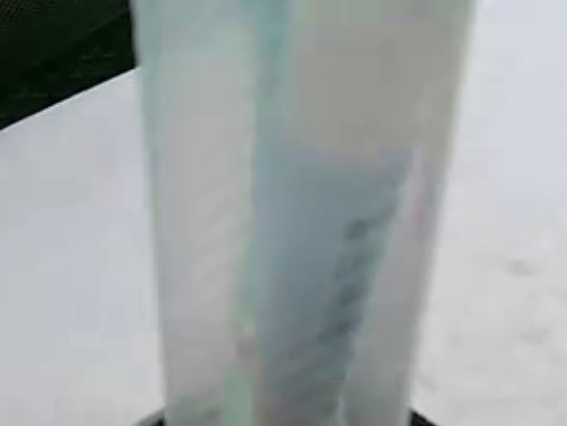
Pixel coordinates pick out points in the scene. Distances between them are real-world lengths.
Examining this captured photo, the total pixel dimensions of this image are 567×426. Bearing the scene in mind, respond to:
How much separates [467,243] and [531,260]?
22mm

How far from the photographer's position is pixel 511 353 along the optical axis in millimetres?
251

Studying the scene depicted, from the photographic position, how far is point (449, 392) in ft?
0.811

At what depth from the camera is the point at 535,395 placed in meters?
0.239

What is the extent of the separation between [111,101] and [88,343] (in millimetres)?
150

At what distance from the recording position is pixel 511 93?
338mm

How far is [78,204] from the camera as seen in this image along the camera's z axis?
1.179 feet

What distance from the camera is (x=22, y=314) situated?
1.047 feet

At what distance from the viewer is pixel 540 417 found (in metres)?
0.234

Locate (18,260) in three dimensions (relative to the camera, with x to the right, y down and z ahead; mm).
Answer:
(-104, 19, 343)

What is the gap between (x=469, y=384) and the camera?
247 millimetres

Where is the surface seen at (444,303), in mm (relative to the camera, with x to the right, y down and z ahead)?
(50, 28, 272)

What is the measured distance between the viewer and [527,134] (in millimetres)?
319

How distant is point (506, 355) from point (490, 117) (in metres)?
0.113

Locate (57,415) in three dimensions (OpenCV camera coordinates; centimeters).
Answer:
(-7.3, 6.5, 27.9)
